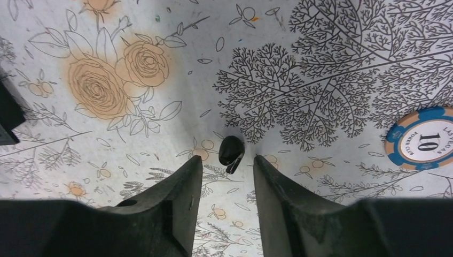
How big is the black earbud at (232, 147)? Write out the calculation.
Real size ~ 1.9 cm
Opposite edges: (223, 164), (238, 138)
Apparent size = sqrt((238 - 223)**2 + (164 - 138)**2) = 30 px
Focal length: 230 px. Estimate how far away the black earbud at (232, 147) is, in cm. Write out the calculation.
Distance = focal length * real size / apparent size = 230 * 1.9 / 30 = 14.6 cm
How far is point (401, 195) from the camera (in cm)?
14.8
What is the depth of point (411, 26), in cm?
9.8
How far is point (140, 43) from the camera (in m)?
0.124
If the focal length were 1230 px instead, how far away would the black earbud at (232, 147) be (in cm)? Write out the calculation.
Distance = focal length * real size / apparent size = 1230 * 1.9 / 30 = 77.9 cm
